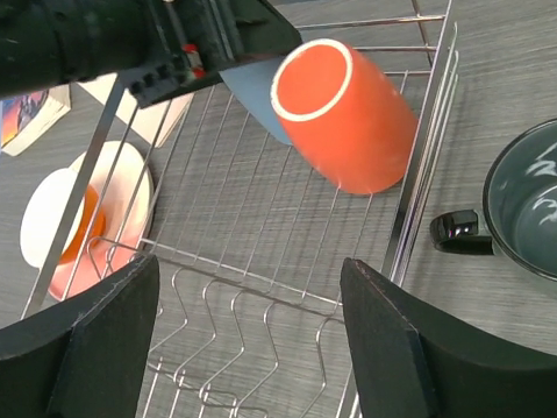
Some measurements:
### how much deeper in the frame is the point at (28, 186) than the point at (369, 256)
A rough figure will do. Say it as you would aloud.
Thirty-one centimetres

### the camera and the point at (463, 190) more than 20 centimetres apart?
Yes

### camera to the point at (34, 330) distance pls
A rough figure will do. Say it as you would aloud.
Eight centimetres

